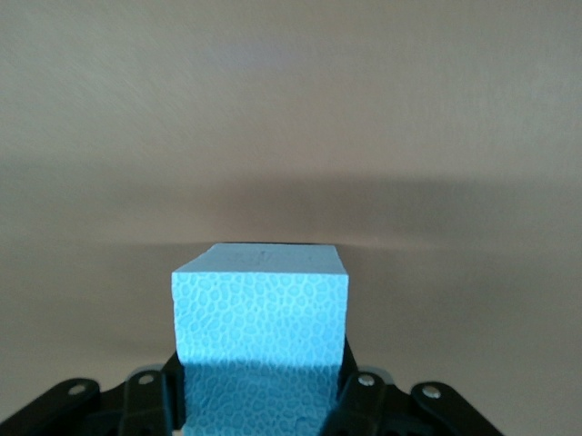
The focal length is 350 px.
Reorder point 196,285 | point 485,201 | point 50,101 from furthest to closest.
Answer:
point 485,201 > point 50,101 > point 196,285

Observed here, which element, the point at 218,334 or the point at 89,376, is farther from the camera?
the point at 89,376

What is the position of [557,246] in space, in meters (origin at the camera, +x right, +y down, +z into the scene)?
(0.146, 0.015, 0.193)

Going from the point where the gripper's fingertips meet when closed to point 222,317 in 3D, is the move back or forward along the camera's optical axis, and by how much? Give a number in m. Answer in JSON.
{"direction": "back", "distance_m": 0.041}

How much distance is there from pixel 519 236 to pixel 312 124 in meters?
0.128

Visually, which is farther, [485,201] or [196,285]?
[485,201]

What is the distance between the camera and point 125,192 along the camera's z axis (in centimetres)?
17.6

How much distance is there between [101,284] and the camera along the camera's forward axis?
0.187 meters

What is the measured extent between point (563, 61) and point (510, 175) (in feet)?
0.193

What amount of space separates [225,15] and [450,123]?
11.9cm

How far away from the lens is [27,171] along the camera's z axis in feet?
0.564

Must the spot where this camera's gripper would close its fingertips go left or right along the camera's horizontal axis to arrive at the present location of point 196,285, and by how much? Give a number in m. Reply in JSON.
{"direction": "left", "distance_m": 0.022}

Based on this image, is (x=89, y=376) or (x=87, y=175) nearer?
(x=87, y=175)

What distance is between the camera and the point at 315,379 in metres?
0.127

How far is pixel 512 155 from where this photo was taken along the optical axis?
0.592ft

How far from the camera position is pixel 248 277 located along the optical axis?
0.397 ft

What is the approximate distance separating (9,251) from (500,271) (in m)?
0.263

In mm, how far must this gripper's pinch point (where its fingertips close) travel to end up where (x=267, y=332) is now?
44

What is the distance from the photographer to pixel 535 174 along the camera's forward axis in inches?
7.21

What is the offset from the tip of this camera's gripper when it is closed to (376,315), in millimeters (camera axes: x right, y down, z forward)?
(58, -5, 34)

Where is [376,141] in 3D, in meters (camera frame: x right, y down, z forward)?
(0.042, -0.039, 0.176)

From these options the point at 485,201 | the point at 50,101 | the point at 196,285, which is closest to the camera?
the point at 196,285

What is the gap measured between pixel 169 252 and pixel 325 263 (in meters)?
0.089

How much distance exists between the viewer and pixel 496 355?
0.680ft

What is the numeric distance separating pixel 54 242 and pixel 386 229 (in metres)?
0.173

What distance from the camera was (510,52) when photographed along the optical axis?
0.553ft

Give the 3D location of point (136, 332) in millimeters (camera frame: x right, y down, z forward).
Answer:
(-87, 63, 194)
